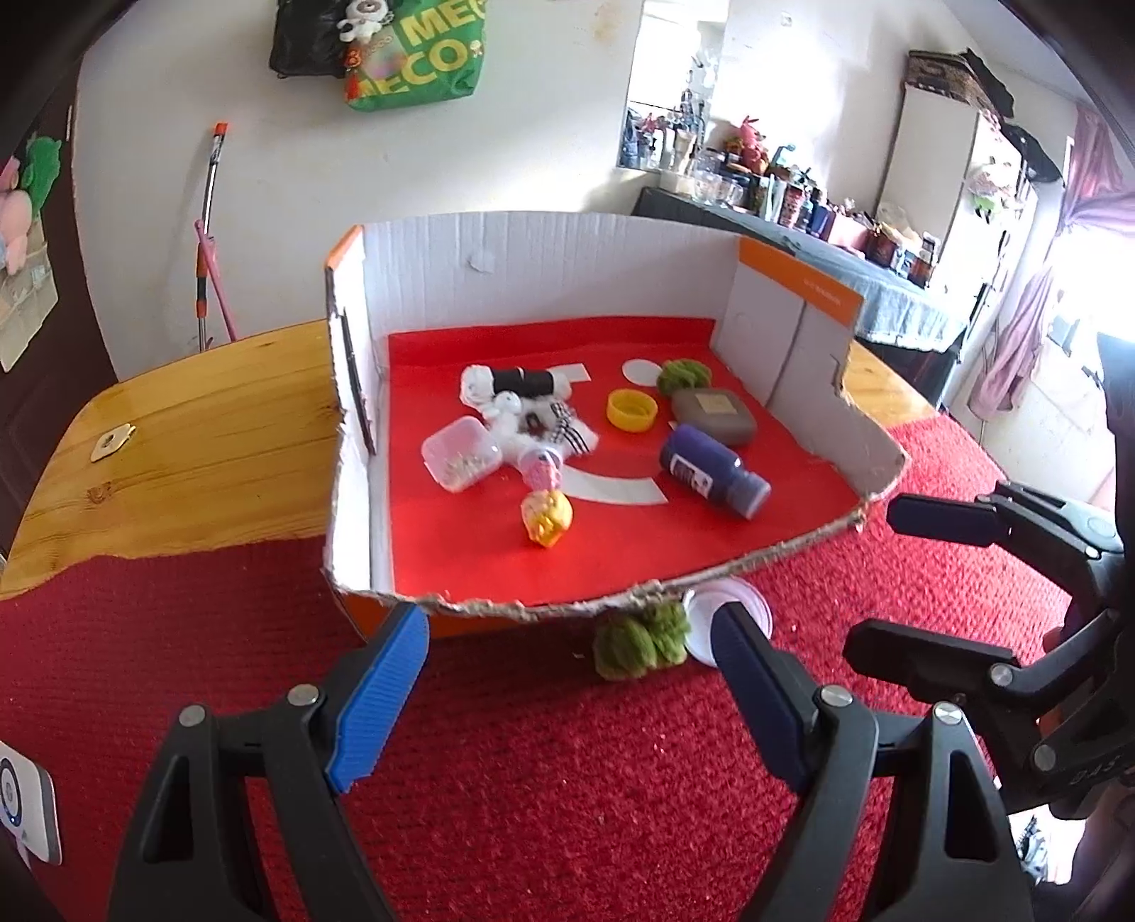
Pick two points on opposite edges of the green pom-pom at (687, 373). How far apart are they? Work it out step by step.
Actual size ≈ 3.7 cm
Endpoints: (656, 382), (709, 368)
Size in pixels = sqrt((709 - 656)^2 + (382 - 368)^2) = 55 px
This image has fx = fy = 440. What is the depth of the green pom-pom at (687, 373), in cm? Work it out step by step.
Depth = focal length * actual size / size in pixels = 440 * 3.7 / 55 = 29.6 cm
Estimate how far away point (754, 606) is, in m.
0.17
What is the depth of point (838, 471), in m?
0.24
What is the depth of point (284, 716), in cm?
6.0
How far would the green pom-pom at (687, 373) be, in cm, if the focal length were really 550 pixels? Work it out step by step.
Depth = focal length * actual size / size in pixels = 550 * 3.7 / 55 = 37.0 cm
